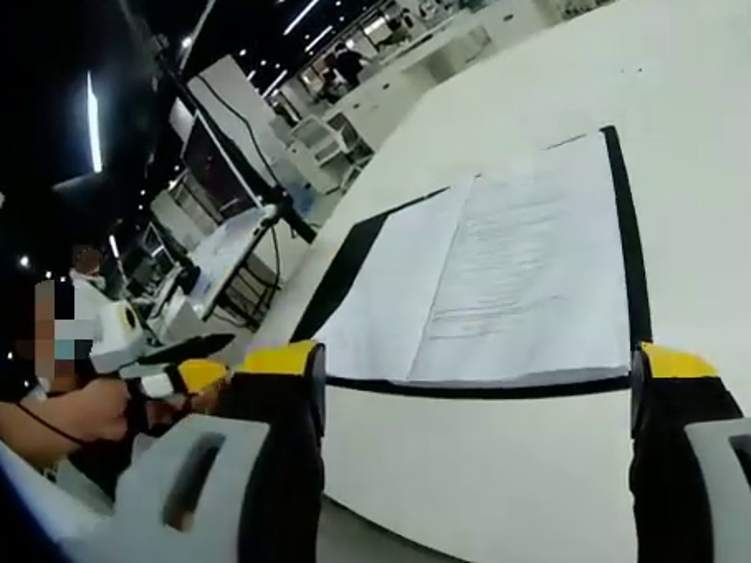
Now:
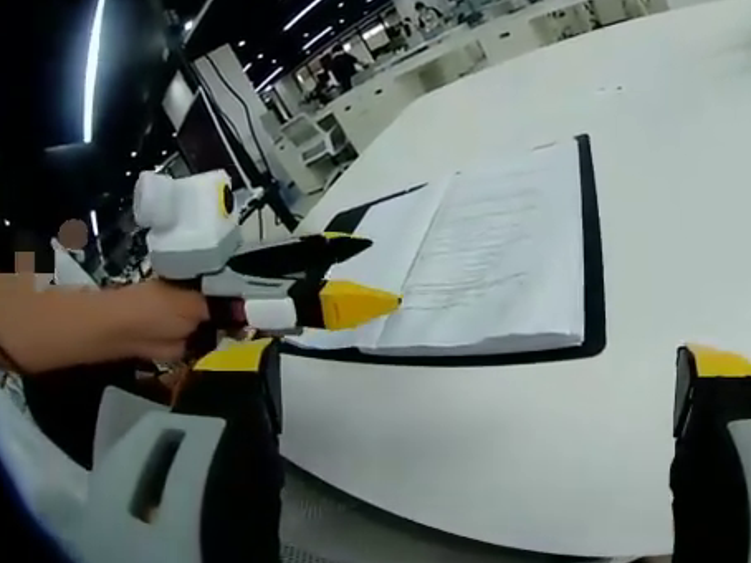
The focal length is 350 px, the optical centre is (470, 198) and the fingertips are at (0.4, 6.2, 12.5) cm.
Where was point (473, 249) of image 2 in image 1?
[504, 266]
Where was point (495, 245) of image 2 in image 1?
[527, 261]
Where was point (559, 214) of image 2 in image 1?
[594, 221]
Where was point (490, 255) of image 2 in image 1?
[523, 273]
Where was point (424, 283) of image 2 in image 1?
[453, 308]
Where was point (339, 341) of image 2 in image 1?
[369, 373]
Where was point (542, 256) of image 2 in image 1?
[579, 272]
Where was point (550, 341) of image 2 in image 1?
[594, 374]
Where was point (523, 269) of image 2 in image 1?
[561, 288]
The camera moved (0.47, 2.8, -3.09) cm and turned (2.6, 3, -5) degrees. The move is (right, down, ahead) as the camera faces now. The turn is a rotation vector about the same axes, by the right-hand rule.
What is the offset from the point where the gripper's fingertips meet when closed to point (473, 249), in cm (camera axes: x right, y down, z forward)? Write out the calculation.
Match in image 1: (504, 266)
Lens distortion: small
With the camera's turn undone = (504, 266) rotated by (-2.6, -3, 5) degrees = (479, 284)
Parallax in y = 284 − 249 = 35 px
Pixels from centre = 284 − 198 = 86 px
Depth = (focal length × move down − pixels from centre × move ahead) ÷ parallax = (350 × 2.8 − 86 × (-3.09)) ÷ 35 = (980 − (-265.74)) ÷ 35 = 1245.74 ÷ 35 = 35.6 cm
Right of the camera = (x − centre x) × depth ÷ focal length = (473 − 470) × 35.6 ÷ 350 = 0.3 cm
Down from the camera = (y − centre y) × depth ÷ focal length = (249 − 198) × 35.6 ÷ 350 = 5.2 cm
Offset = (right, down, depth) − fingertips = (0.3, 5.2, 35.6) − (0.4, 6.2, 12.5) = (-0.1, -1.0, 23.1) cm
Would closing now pinch that exact spot? no
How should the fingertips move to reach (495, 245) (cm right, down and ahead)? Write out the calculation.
Match in image 1: (527, 261)
Lens distortion: small
With the camera's turn undone = (527, 261) rotated by (-2.6, -3, 5) degrees = (502, 281)
Parallax in y = 281 − 245 = 36 px
Pixels from centre = 281 − 198 = 83 px
Depth = (focal length × move down − pixels from centre × move ahead) ÷ parallax = (350 × 2.8 − 83 × (-3.09)) ÷ 36 = (980 − (-256.47)) ÷ 36 = 1236.47 ÷ 36 = 34.3 cm
Right of the camera = (x − centre x) × depth ÷ focal length = (495 − 470) × 34.3 ÷ 350 = 2.4 cm
Down from the camera = (y − centre y) × depth ÷ focal length = (245 − 198) × 34.3 ÷ 350 = 4.6 cm
Offset = (right, down, depth) − fingertips = (2.4, 4.6, 34.3) − (0.4, 6.2, 12.5) = (2.0, -1.6, 21.8) cm
Would closing now pinch that exact spot? no
